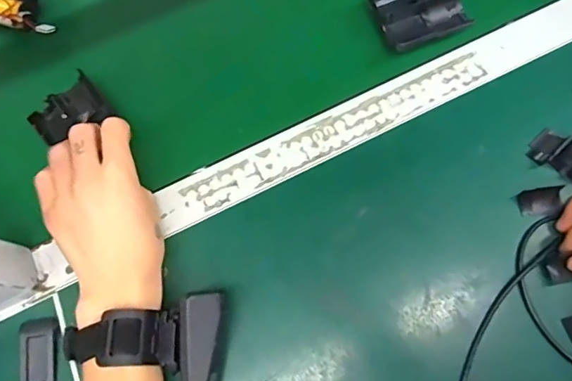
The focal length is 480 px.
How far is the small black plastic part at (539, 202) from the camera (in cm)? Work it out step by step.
Edges: (517, 206), (565, 199)
Actual size: about 3.9 cm
Size in the image = sqrt((565 - 517)^2 + (206 - 199)^2) = 49 px
Distance = focal length * actual size / size in the image = 480 * 3.9 / 49 = 38.2 cm
